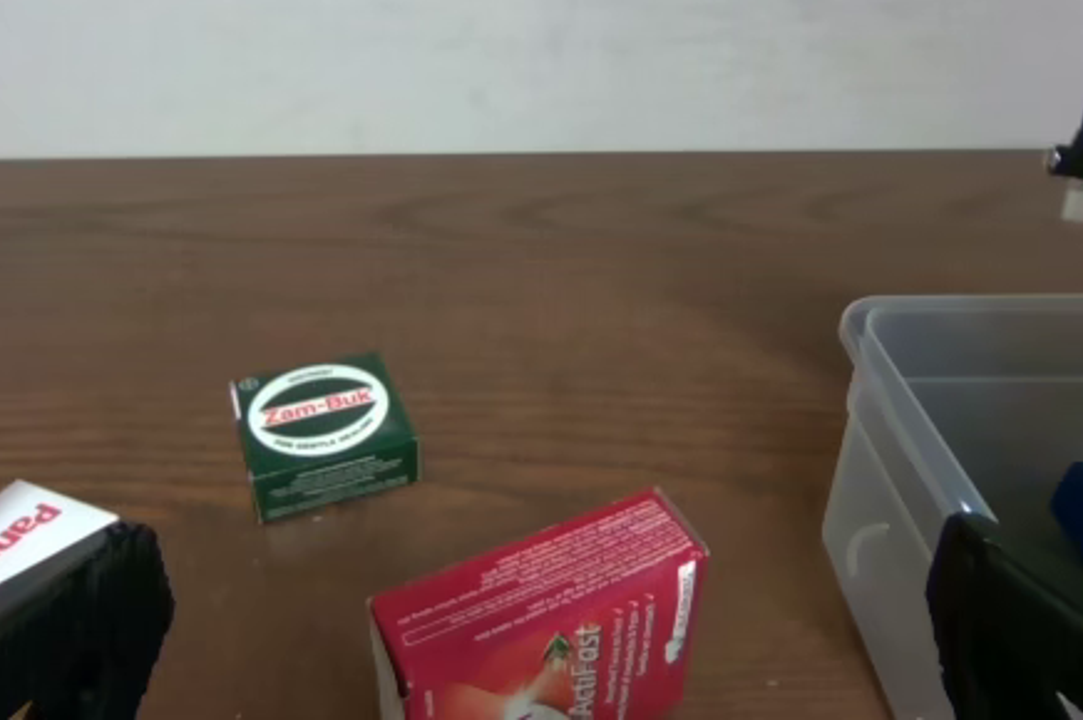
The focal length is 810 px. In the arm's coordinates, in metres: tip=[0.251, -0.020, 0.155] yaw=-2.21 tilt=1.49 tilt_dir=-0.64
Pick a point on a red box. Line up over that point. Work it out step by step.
Red box: pixel (537, 634)
Going straight down, the gripper lands: below the image
Offset right in the image ≈ 0.006 m
Offset up in the image ≈ 0.058 m
Image right, in the arm's axes = (cos(yaw), sin(yaw)) = (cos(-2.21), sin(-2.21)) = (-0.597, -0.803)
Image up, in the arm's axes = (-sin(yaw), cos(yaw)) = (0.803, -0.597)
Move = offset right × image right + offset up × image up = 0.006 × (-0.597, -0.803) + 0.058 × (0.803, -0.597) = (0.043, -0.039) m
New position = tip + move = (0.251, -0.020) + (0.043, -0.039) = (0.294, -0.059) m
Distance to move = √(0.043² + (-0.039)²) = 0.058 m
Lined up before moving (within 0.02 m)? 0.058 ≥ 0.02, so no
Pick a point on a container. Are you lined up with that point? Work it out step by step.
Container: pixel (997, 376)
Going straight down, the gripper lands: below the image
Offset right in the image ≈ 0.171 m
Offset up in the image ≈ 0.163 m
Image right, in the arm's axes = (cos(yaw), sin(yaw)) = (cos(-2.21), sin(-2.21)) = (-0.597, -0.803)
Image up, in the arm's axes = (-sin(yaw), cos(yaw)) = (0.803, -0.597)
Move = offset right × image right + offset up × image up = 0.171 × (-0.597, -0.803) + 0.163 × (0.803, -0.597) = (0.029, -0.235) m
New position = tip + move = (0.251, -0.020) + (0.029, -0.235) = (0.280, -0.255) m
Distance to move = √(0.029² + (-0.235)²) = 0.237 m
Lined up (within 0.02 m)? 0.237 ≥ 0.02, so no
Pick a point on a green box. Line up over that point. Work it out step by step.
Green box: pixel (329, 438)
Going straight down, the gripper lands: below the image
Offset right in the image ≈ -0.072 m
Offset up in the image ≈ 0.172 m
Image right, in the arm's axes = (cos(yaw), sin(yaw)) = (cos(-2.21), sin(-2.21)) = (-0.597, -0.803)
Image up, in the arm's axes = (-sin(yaw), cos(yaw)) = (0.803, -0.597)
Move = offset right × image right + offset up × image up = -0.072 × (-0.597, -0.803) + 0.172 × (0.803, -0.597) = (0.181, -0.045) m
New position = tip + move = (0.251, -0.020) + (0.181, -0.045) = (0.432, -0.065) m
Distance to move = √(0.181² + (-0.045)²) = 0.187 m
Lined up before moving (within 0.02 m)? 0.187 ≥ 0.02, so no
